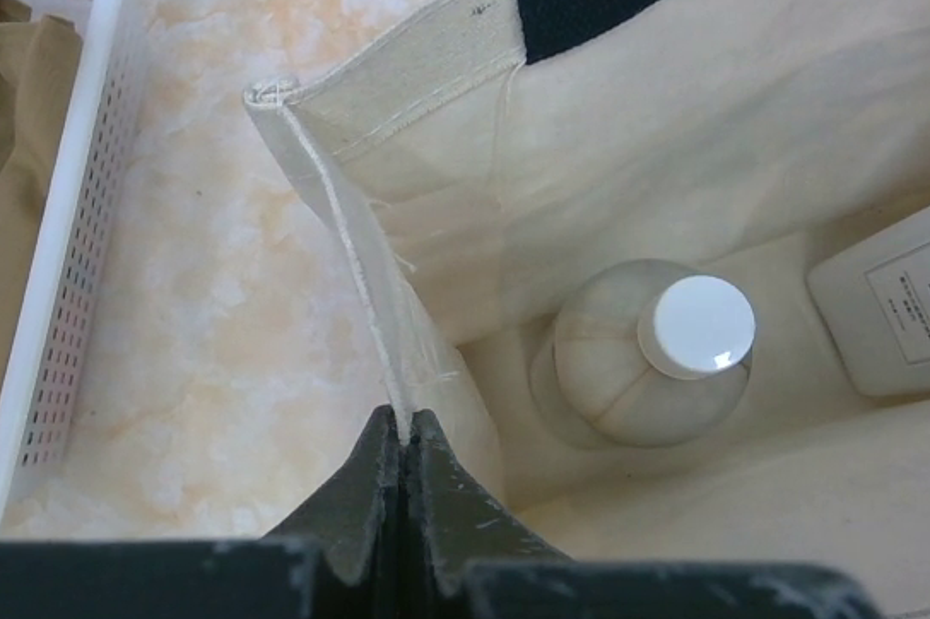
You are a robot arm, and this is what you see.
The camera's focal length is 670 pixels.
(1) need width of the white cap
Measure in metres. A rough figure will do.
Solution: About 0.03 meters across.
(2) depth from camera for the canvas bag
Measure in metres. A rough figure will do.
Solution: It's 0.23 meters away.
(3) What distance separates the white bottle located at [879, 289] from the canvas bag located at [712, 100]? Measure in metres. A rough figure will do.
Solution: It comes to 0.13 meters.
